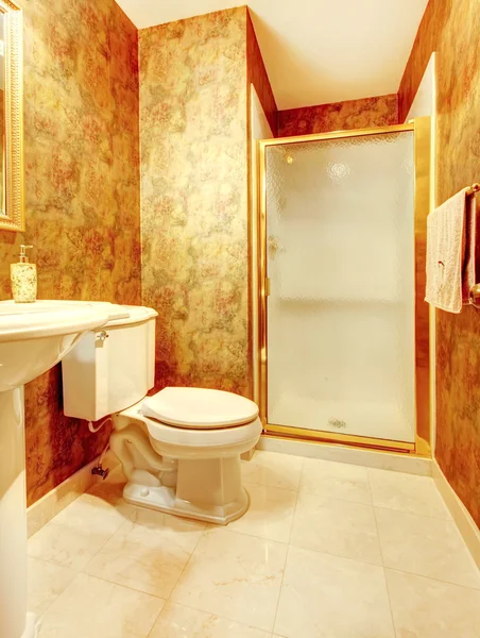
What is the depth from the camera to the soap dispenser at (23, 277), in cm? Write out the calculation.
Edge pixels: (23, 244), (23, 303)
Physical size across the view ≈ 19.2 cm
Size in the image = 303 - 244 = 59 px
Focal length ≈ 340 px
Distance from the camera = focal length · physical size / size in the image = 340 · 19.2 / 59 = 110.6 cm
